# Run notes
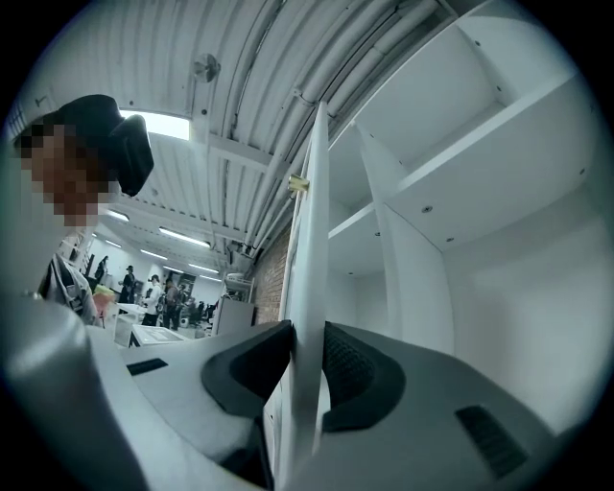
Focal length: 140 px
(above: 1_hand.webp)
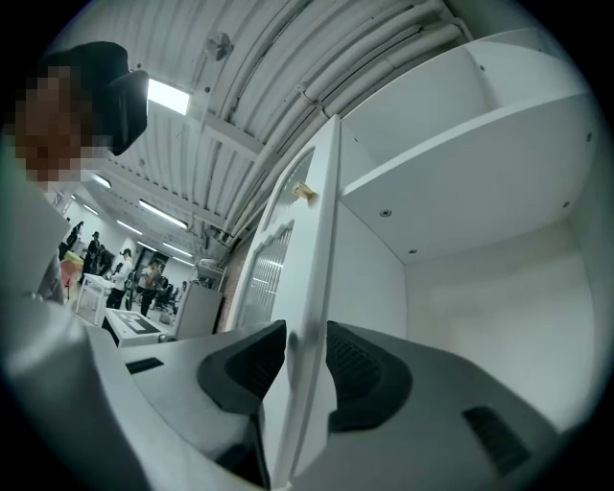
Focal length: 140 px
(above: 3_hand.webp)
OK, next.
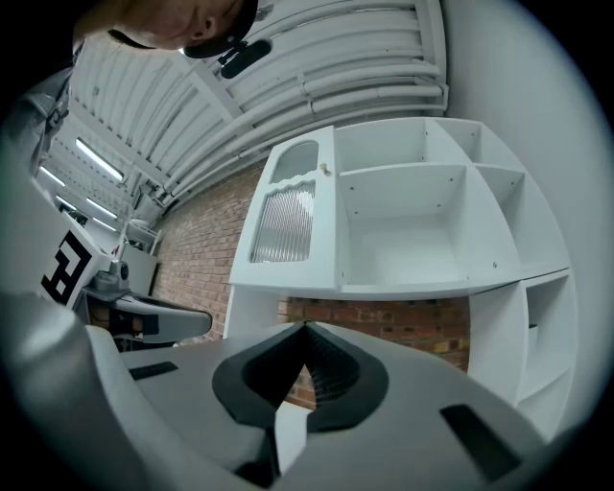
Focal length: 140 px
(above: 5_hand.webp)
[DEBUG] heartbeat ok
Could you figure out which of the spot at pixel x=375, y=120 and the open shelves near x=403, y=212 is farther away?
The spot at pixel x=375, y=120
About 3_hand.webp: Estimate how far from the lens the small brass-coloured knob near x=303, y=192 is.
0.16 m
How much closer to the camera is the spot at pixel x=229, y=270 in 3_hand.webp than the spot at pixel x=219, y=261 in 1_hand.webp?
1.34 m
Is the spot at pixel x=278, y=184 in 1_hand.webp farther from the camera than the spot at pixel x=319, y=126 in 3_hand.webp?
Yes
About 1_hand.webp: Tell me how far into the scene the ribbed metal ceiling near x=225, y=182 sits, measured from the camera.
1.75 m
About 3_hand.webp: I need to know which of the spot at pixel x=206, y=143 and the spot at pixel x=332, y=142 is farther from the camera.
The spot at pixel x=206, y=143
